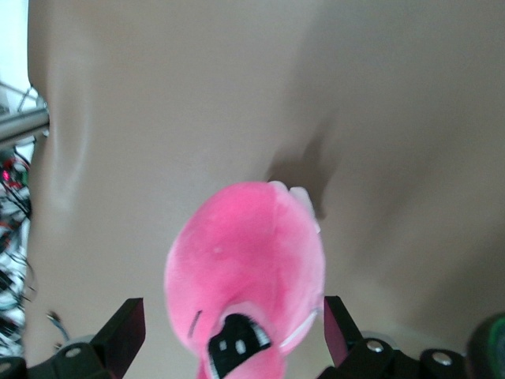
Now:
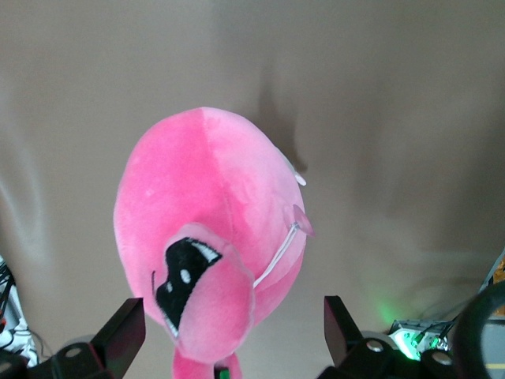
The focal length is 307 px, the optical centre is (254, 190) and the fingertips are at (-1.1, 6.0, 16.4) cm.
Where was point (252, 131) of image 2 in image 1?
[309, 221]
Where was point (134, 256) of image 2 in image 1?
[186, 290]
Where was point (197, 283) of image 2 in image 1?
[250, 358]
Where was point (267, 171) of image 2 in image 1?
[309, 262]
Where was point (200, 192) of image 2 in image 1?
[258, 268]
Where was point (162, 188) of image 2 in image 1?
[230, 251]
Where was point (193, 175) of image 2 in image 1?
[256, 252]
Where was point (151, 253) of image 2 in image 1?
[204, 297]
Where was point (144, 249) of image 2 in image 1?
[198, 291]
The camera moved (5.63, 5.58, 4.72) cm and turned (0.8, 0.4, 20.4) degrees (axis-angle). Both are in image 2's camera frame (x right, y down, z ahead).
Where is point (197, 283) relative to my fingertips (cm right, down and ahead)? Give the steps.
In image 1: (250, 358)
Lens distortion: small
Without the rotation = (250, 358) rotated by (-0.8, -0.4, -20.4) degrees = (308, 355)
Disparity in x = 308 - 197 = 111 px
Pixels from centre = 308 - 254 = 54 px
Depth = (focal length × move right - pixels from centre × move ahead) / disparity = (307 × 5.63 - 54 × 4.72) / 111 = (1728.41 - 254.88) / 111 = 1473.53 / 111 = 13.3 cm
Right of the camera = (x - centre x) × depth / focal length = (197 - 254) × 13.3 / 307 = -2.5 cm
Down from the camera = (y - centre y) × depth / focal length = (283 - 190) × 13.3 / 307 = 4.0 cm
From the fingertips = (right, down, depth) - fingertips = (-2.5, 4.0, 13.3) - (-1.1, 6.0, 16.4) = (-1.4, -2.0, -3.1) cm
Would closing now pinch that exact spot? no
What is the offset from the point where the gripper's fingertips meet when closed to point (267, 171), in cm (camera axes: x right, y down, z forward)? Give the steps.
In image 1: (309, 262)
Lens distortion: small
Without the rotation = (309, 262) rotated by (-0.8, -0.4, -20.4) degrees = (329, 243)
Disparity in y = 243 - 171 = 72 px
Pixels from centre = 243 - 190 = 53 px
Depth = (focal length × move down - pixels from centre × move ahead) / disparity = (307 × 5.58 - 53 × 4.72) / 72 = (1713.06 - 250.16) / 72 = 1462.9 / 72 = 20.3 cm
Right of the camera = (x - centre x) × depth / focal length = (267 - 254) × 20.3 / 307 = 0.9 cm
Down from the camera = (y - centre y) × depth / focal length = (171 - 190) × 20.3 / 307 = -1.3 cm
From the fingertips = (right, down, depth) - fingertips = (0.9, -1.3, 20.3) - (-1.1, 6.0, 16.4) = (2.0, -7.3, 3.9) cm
Would closing now pinch that exact spot? no
